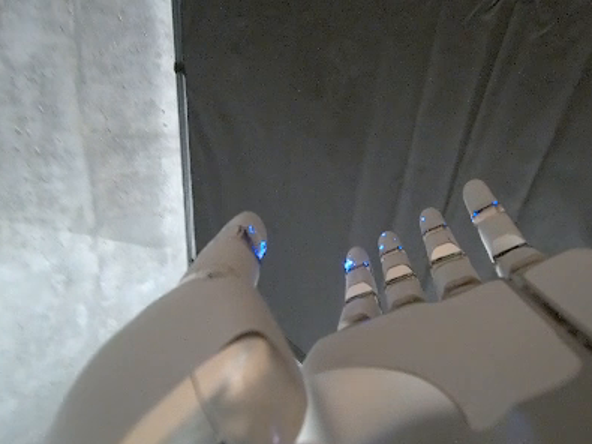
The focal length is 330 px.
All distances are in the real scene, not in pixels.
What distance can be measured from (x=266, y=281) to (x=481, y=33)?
0.679 metres

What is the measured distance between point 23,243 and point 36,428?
521 millimetres

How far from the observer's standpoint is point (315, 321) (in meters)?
0.774

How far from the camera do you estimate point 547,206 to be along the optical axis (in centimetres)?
39.3

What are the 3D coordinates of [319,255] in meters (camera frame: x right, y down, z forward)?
(0.058, 0.067, 0.723)

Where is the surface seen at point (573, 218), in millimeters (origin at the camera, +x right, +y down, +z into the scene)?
(358, -5, 374)

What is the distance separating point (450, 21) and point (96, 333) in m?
1.148

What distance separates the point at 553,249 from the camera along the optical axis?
395mm

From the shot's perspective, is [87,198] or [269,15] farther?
[87,198]

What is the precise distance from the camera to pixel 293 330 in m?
0.842

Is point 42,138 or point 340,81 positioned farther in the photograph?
point 42,138

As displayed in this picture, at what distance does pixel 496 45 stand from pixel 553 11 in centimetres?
6.9

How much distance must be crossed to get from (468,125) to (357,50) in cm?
23.0

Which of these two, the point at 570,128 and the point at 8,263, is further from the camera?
the point at 8,263

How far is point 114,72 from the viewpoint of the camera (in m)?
0.867

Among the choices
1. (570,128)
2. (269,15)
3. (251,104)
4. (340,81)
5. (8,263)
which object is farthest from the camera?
(8,263)

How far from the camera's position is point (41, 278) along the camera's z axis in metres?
0.929

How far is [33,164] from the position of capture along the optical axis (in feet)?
2.743

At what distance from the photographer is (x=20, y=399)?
1.003 metres

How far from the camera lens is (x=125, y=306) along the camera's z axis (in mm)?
1110

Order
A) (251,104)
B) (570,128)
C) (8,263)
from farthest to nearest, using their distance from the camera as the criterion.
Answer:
(8,263) > (251,104) > (570,128)

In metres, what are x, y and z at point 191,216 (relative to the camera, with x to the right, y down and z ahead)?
(-0.303, -0.014, 1.085)

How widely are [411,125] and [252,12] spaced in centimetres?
42.5
